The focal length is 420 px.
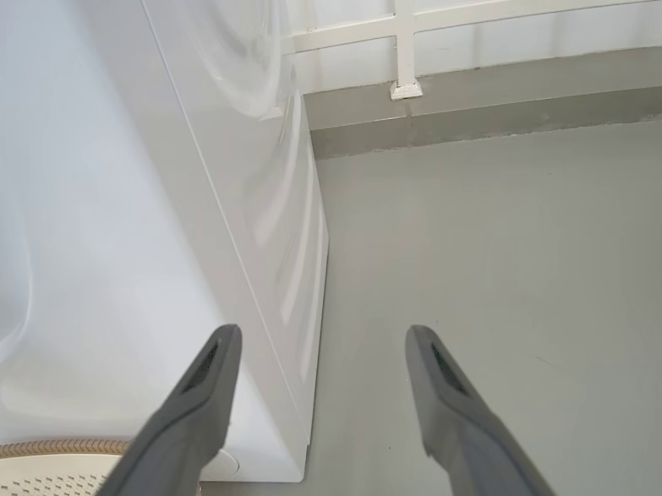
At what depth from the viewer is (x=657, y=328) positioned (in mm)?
520

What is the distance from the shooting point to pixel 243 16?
0.324 metres

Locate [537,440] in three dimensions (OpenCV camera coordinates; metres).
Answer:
(0.218, 0.204, 0.436)

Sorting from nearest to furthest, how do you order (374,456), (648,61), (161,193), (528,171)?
(161,193)
(374,456)
(528,171)
(648,61)

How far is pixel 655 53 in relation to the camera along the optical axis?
38.77 inches

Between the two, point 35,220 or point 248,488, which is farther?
point 248,488

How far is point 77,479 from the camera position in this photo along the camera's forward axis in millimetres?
374

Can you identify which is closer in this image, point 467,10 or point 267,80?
point 267,80

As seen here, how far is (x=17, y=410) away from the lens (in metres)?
0.339

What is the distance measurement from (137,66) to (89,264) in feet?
0.363

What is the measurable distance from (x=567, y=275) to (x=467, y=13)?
0.622 meters

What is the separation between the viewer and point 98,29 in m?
0.151

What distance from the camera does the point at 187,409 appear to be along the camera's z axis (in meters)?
0.073

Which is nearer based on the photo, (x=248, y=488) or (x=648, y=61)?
(x=248, y=488)

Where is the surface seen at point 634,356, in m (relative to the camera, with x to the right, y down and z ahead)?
(0.359, 0.128, 0.496)

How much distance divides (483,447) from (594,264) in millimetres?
659

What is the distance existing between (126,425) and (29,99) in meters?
0.294

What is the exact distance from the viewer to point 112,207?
195mm

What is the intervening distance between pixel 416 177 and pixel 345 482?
2.007 feet

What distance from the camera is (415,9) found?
0.945 m

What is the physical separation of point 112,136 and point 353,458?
410 millimetres

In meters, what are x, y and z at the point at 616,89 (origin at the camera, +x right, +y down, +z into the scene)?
(0.584, -0.323, 0.880)

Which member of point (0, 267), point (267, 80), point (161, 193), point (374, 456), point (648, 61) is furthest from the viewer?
point (648, 61)
